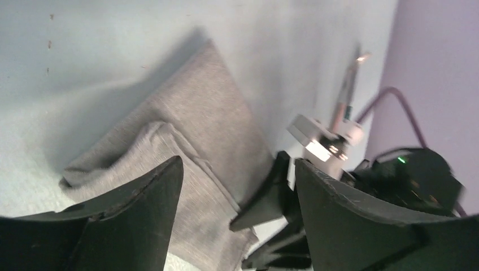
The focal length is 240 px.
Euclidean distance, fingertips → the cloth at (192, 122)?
8.8 cm
